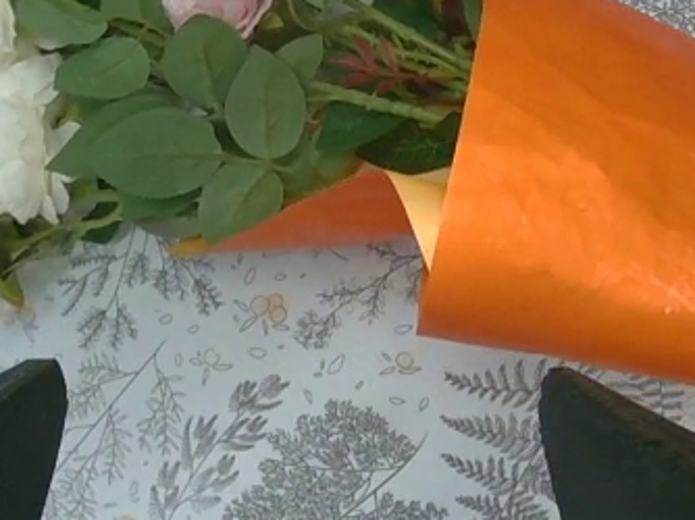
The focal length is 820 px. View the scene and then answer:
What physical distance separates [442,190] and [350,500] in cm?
20.2

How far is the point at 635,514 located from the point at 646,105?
6.08 inches

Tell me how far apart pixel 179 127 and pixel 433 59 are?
0.335 ft

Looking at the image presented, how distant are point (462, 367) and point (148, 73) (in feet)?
0.595

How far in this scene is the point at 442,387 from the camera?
0.365m

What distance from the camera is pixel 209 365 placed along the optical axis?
0.393 m

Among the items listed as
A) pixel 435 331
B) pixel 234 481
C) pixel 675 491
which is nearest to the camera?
pixel 675 491

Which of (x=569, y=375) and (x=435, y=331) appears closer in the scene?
(x=569, y=375)

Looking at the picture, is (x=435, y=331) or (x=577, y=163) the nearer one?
(x=577, y=163)

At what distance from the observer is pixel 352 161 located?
33.7 centimetres

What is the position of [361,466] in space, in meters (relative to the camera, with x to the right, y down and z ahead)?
(0.006, 0.097, 0.378)

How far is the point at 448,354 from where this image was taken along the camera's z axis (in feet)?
1.189

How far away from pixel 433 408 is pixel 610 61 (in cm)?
18.0

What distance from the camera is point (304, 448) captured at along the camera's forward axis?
38.5cm

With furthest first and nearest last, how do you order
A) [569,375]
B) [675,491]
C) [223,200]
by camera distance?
[223,200], [569,375], [675,491]

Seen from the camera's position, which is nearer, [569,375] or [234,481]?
[569,375]

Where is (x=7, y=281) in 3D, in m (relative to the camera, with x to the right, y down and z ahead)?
(-0.162, 0.010, 0.379)

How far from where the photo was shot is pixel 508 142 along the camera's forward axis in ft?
0.743

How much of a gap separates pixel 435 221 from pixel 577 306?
0.148 ft

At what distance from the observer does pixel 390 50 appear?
31.9 cm

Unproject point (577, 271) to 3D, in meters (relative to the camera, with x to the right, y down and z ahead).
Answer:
(0.062, 0.003, 0.224)

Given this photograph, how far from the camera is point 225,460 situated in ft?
1.299

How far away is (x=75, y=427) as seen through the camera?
1.366 feet
